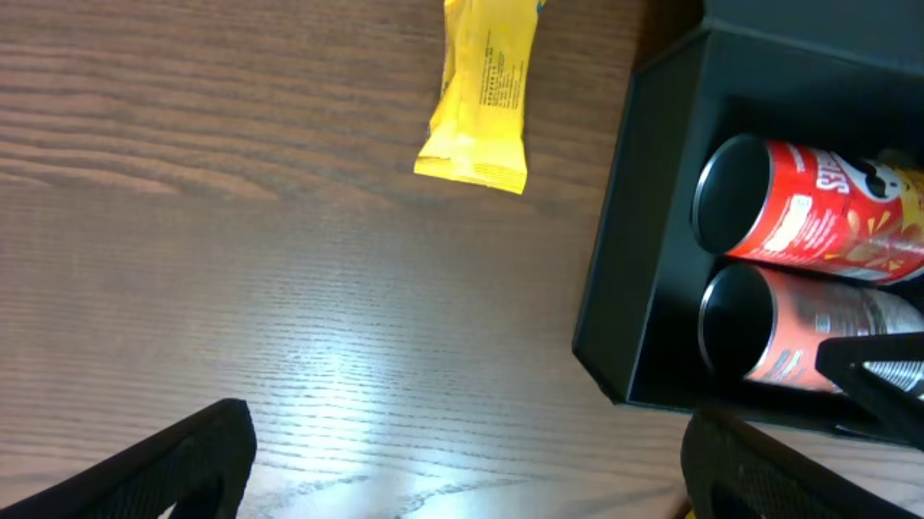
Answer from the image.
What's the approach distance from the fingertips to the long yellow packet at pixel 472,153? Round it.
19 centimeters
